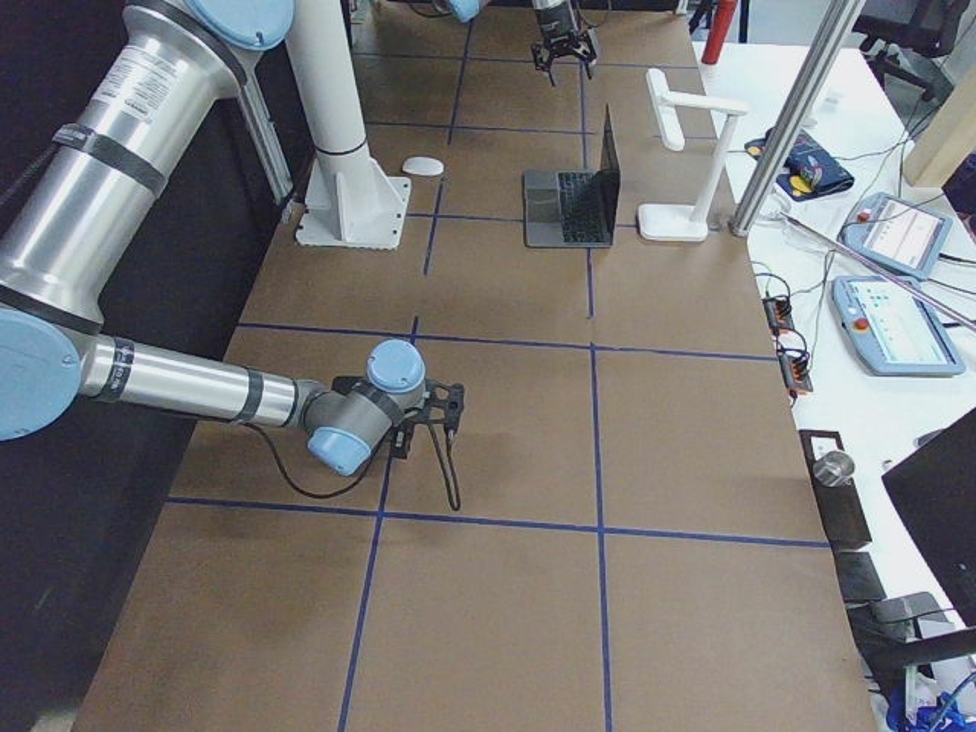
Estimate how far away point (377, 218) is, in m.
1.452
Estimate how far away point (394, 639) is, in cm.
90.7
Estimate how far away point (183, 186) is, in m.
1.160
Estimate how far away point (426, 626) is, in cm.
91.8
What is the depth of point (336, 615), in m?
0.929
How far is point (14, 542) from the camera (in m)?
0.805
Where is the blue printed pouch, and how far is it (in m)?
(809, 168), 1.719 m
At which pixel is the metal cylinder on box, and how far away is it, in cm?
(834, 468), 108.0 cm
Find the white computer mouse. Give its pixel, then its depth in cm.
(414, 165), 157.8 cm
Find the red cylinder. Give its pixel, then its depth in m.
(720, 25), 2.014 m
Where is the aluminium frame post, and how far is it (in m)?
(784, 147), 1.222 m
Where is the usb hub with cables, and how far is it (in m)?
(778, 307), 1.390 m
